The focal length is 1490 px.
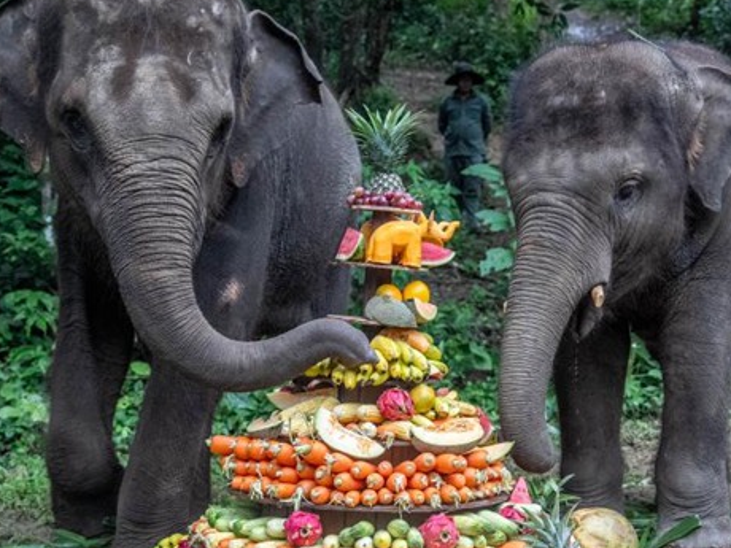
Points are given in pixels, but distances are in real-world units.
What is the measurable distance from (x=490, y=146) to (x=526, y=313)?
12.4 metres

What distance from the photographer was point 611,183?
246 inches

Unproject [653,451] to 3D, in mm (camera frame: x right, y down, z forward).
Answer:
(1832, 1131, 9472)

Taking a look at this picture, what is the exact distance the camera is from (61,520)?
260 inches

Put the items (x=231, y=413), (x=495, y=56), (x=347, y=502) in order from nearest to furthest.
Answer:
(x=347, y=502), (x=231, y=413), (x=495, y=56)

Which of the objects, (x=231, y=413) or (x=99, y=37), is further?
(x=231, y=413)

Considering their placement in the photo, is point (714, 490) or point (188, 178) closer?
point (188, 178)

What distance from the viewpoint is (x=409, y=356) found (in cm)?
540

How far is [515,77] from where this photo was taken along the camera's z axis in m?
6.78

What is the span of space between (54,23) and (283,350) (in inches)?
68.4

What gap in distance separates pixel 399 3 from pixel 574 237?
9.51m

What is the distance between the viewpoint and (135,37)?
18.0 ft

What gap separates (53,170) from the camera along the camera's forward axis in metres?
5.86

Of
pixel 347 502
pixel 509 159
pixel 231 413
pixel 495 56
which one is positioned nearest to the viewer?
pixel 347 502

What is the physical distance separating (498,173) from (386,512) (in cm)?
480

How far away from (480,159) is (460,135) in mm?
326

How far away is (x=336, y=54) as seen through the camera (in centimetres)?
1460

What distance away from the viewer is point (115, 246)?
5335 millimetres

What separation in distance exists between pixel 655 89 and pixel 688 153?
1.18 ft

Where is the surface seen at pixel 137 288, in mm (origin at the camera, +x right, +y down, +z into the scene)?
(-795, 50, 5209)

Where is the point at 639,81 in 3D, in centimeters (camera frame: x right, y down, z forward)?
(118, -83, 644)

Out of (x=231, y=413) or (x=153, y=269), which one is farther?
(x=231, y=413)

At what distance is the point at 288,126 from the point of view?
631 centimetres
